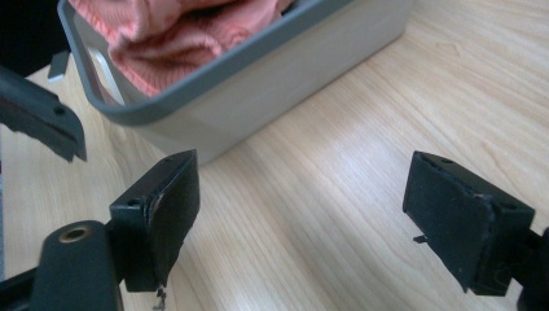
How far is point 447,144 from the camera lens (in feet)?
0.65

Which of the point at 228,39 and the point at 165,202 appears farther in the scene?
the point at 228,39

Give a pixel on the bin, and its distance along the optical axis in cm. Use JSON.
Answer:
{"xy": [214, 78], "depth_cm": 16.4}

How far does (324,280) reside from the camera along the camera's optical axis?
0.17 metres

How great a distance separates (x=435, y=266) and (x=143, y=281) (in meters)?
0.16

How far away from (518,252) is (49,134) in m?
0.14

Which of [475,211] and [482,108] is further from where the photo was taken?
[482,108]

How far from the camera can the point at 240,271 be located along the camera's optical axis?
18.7cm

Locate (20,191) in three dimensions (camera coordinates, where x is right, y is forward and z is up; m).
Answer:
(-0.235, 0.259, -0.032)

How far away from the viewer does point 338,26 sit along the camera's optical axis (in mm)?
193

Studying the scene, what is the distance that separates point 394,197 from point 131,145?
227 millimetres

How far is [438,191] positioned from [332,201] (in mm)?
116

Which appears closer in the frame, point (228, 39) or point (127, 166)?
point (228, 39)

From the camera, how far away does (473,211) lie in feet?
0.23

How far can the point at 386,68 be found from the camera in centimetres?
24.2

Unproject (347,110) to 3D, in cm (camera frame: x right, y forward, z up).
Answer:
(6.1, 22.9, 3.7)

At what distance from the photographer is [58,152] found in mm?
106

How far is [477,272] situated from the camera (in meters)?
0.07
